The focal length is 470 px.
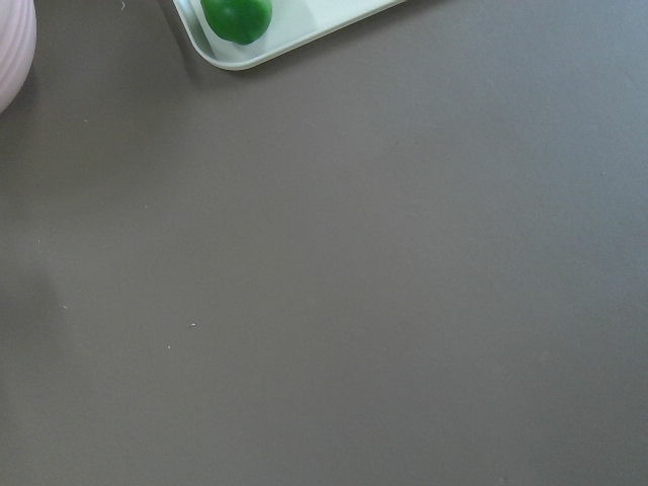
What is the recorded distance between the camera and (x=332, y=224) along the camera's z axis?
33.9 cm

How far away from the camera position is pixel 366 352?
0.325m

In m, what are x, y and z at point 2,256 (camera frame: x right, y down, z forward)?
(-0.230, 0.008, 0.335)

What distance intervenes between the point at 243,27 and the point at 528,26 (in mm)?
217

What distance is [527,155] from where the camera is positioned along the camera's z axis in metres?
0.347

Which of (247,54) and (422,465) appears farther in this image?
(247,54)

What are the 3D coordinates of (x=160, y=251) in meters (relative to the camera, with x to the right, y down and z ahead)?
(-0.117, 0.004, 0.336)

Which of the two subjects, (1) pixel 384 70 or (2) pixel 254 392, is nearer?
(2) pixel 254 392

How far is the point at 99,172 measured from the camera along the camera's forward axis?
13.58 inches

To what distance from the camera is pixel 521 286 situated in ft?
1.091

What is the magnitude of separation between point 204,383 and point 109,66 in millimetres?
247

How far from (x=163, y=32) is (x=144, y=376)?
256 millimetres

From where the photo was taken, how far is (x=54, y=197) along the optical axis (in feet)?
1.122

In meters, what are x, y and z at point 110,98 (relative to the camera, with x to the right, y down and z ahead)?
(-0.160, -0.111, 0.353)

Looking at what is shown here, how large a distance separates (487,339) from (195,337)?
202mm

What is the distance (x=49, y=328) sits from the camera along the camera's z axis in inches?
12.90

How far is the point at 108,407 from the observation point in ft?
1.048

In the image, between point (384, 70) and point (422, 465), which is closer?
point (422, 465)

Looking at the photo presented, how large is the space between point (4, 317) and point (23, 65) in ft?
0.567

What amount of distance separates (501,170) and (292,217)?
0.516 feet

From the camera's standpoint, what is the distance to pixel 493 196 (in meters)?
0.343
